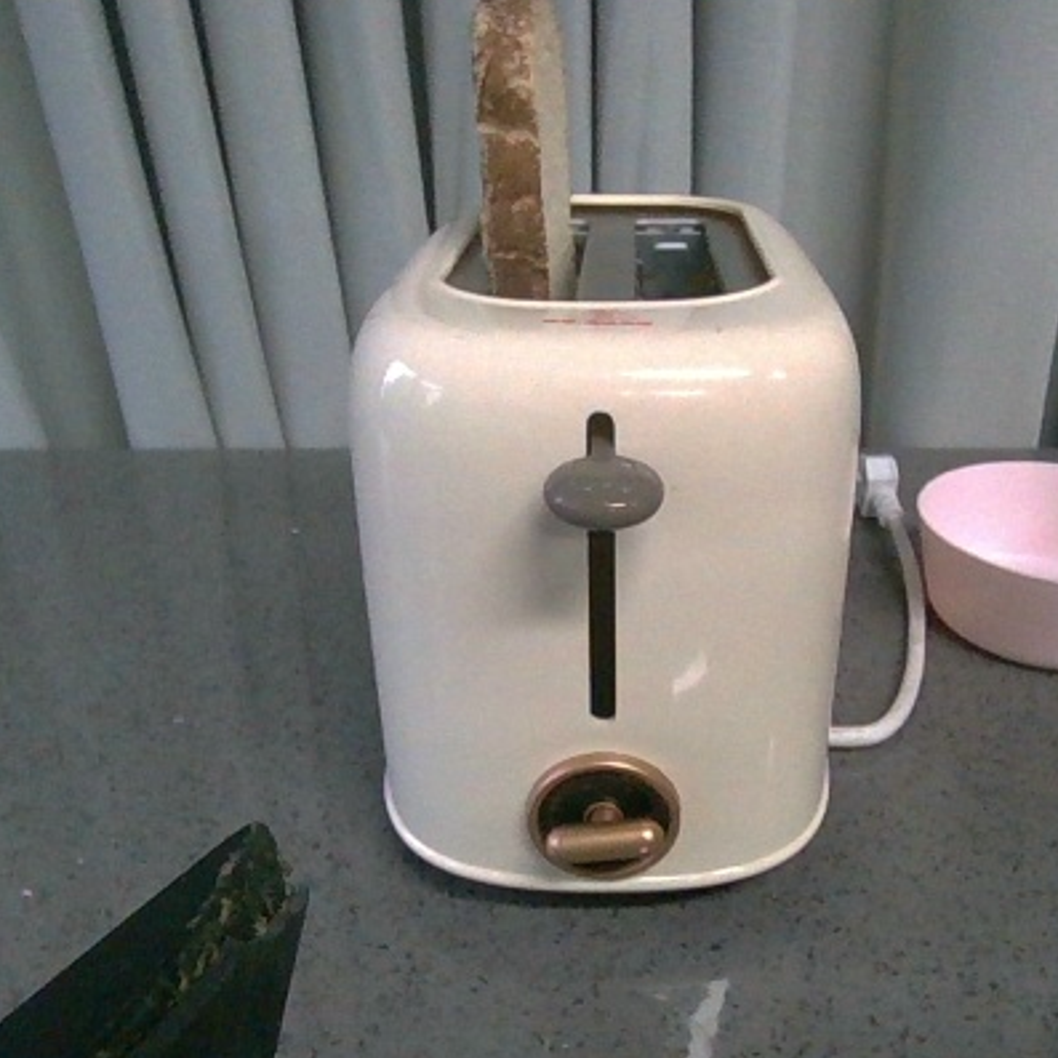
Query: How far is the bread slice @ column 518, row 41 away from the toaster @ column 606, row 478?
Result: Roughly 141 mm
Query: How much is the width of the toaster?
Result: Roughly 117 mm
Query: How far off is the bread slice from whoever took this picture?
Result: Roughly 276 mm
